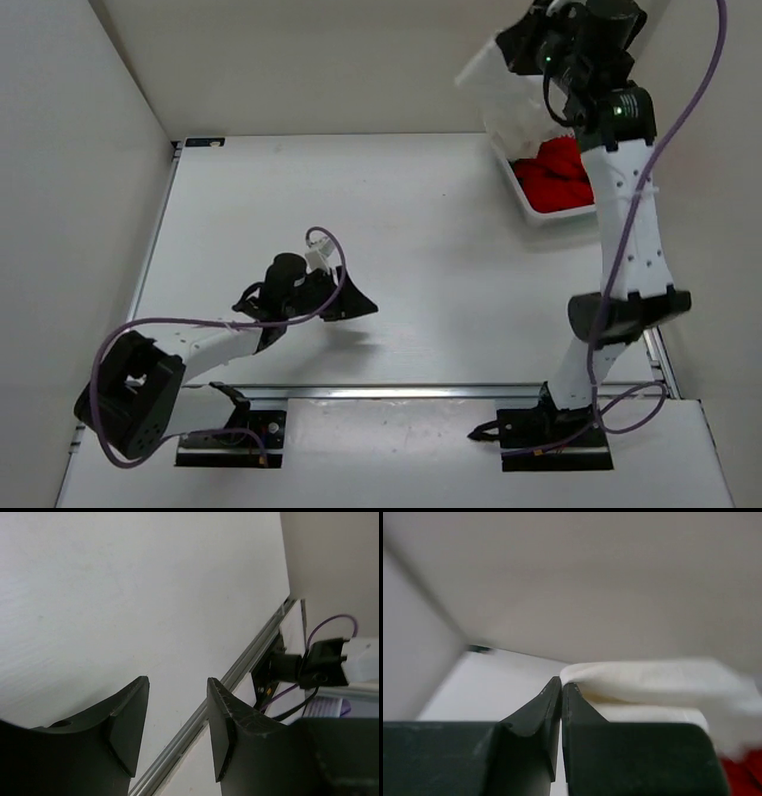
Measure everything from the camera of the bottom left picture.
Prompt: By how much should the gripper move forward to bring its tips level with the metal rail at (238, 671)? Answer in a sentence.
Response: Along where the gripper points, the separation between its tips and the metal rail at (238, 671) is 15.7 centimeters.

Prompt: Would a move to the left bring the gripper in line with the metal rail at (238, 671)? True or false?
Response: false

